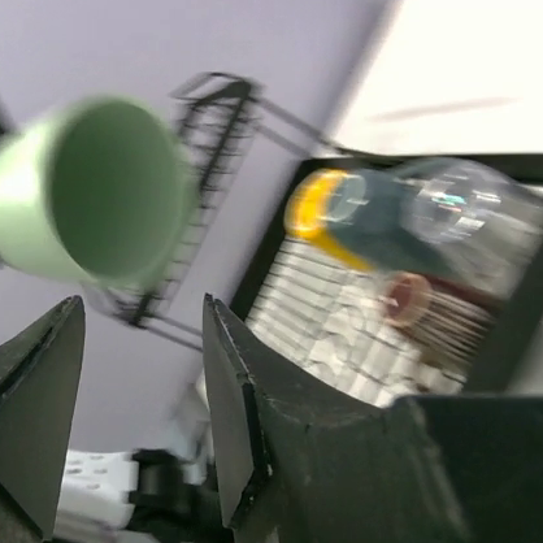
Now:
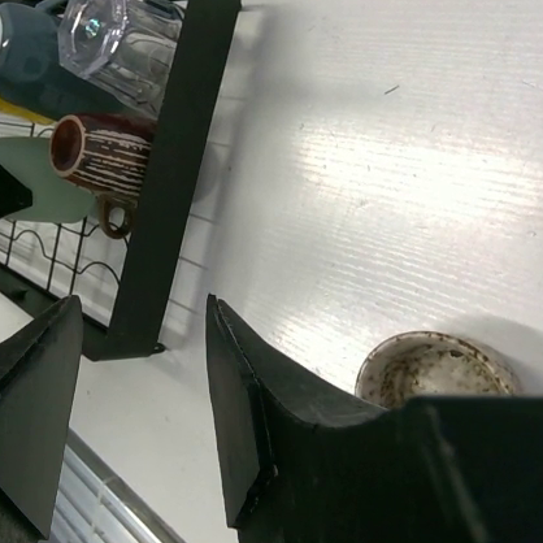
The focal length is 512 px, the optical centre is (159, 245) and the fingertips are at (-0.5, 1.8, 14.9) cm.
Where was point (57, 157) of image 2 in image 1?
[393, 308]
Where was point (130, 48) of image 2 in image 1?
[489, 227]
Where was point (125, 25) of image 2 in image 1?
[493, 207]
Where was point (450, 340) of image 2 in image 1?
out of view
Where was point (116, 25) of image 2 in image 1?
[479, 205]
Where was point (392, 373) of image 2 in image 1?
out of view
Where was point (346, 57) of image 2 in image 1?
out of view
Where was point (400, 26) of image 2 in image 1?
out of view
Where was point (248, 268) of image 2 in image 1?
out of view
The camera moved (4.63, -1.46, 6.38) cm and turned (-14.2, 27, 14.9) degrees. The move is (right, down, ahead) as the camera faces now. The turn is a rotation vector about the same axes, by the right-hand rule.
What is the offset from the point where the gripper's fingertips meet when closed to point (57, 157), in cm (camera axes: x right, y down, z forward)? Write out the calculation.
Match in image 1: (393, 308)
Lens distortion: small
With the camera's turn undone = (393, 308) rotated by (14.2, -27, -14.9) degrees = (131, 152)
Shift in x = 131 - 57 = 74 px
Pixels from centre = 131 - 159 = -28 px
Depth = (focal length * move right - pixels from centre * move ahead) / shift = (512 * 4.63 - (-28) * 6.38) / 74 = (2370.56 - (-178.64)) / 74 = 2549.2 / 74 = 34.4 cm
Right of the camera = (x - centre x) * depth / focal length = (57 - 159) * 34.4 / 512 = -6.9 cm
Down from the camera = (y - centre y) * depth / focal length = (157 - 245) * 34.4 / 512 = -5.9 cm
Offset = (right, down, depth) - fingertips = (-6.9, -5.9, 34.4) - (-0.5, 1.8, 14.9) = (-6.4, -7.7, 19.5) cm
Between the fingers? no
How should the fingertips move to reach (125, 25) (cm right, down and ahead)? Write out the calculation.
Match in image 1: (493, 207)
Lens distortion: too large to triangulate
Estimated depth: about 31.5 cm
Right of the camera = (x - centre x) * depth / focal length = (125 - 159) * 31.5 / 512 = -2.1 cm
Down from the camera = (y - centre y) * depth / focal length = (25 - 245) * 31.5 / 512 = -13.5 cm
Offset = (right, down, depth) - fingertips = (-2.1, -13.5, 31.5) - (-0.5, 1.8, 14.9) = (-1.6, -15.3, 16.6) cm
Between the fingers? no
